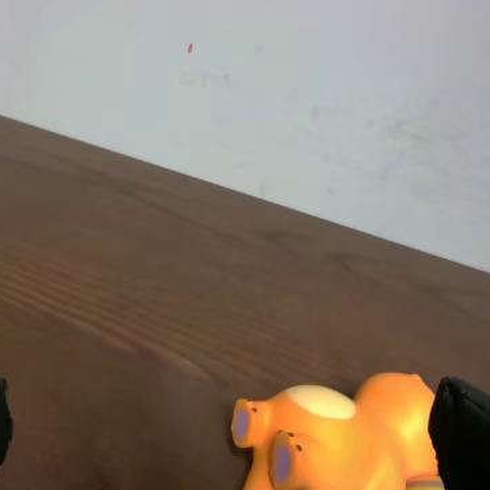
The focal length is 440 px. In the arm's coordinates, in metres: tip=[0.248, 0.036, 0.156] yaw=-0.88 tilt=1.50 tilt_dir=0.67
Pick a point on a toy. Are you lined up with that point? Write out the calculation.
Toy: at (330, 441)
Going straight down, the gripper lands: below the image
Gap right in the image ≈ 0.084 m
Gap up in the image ≈ 0.072 m
Image right, in the arm's axes = (cos(yaw), sin(yaw)) = (cos(-0.88), sin(-0.88)) = (0.637, -0.771)
Image up, in the arm's axes = (-sin(yaw), cos(yaw)) = (0.771, 0.637)
Move = gap right × image right + gap up × image up = 0.084 × (0.637, -0.771) + 0.072 × (0.771, 0.637) = (0.109, -0.019) m
Target = tip + move = (0.248, 0.036) + (0.109, -0.019) = (0.357, 0.017) m
Length of the move = √(0.109² + (-0.019)²) = 0.111 m
Lined up (within 0.02 m)? 0.111 ≥ 0.02, so no
